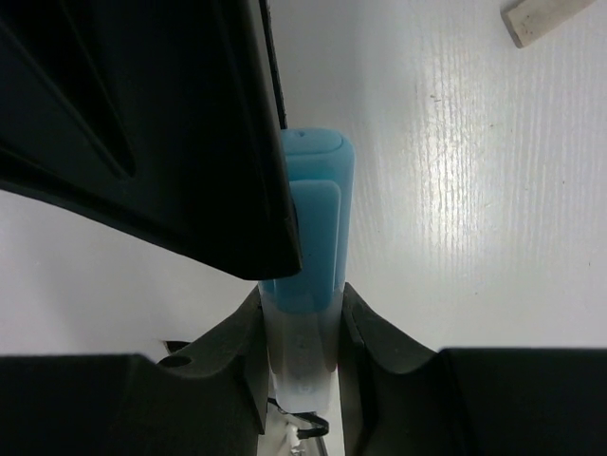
The surface at column 512, row 287 and the surface at column 168, row 83 sit about 273 mm from each other.
Looking through the camera, the surface at column 402, row 147 is about 234 mm away.
The surface at column 402, row 147 and the surface at column 537, row 63 are 84 mm apart.
The camera is separated from the surface at column 537, row 63 by 202 mm.
The straight-line distance between the surface at column 549, row 105 and the surface at column 40, row 332 is 472 mm.
